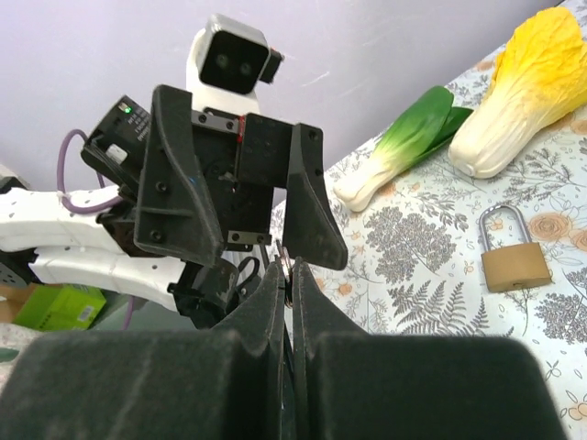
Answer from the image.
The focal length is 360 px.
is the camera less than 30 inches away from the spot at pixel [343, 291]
Yes.
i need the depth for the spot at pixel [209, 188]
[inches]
Depth: 9.3 inches.
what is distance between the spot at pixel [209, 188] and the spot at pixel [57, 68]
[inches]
approx 20.1 inches
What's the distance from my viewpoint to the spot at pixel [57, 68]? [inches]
The camera is 22.3 inches from the spot at pixel [57, 68].
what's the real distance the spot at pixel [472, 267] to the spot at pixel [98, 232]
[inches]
approx 16.1 inches
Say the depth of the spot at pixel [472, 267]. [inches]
16.1 inches, roughly.
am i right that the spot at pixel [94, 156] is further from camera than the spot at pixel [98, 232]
No.
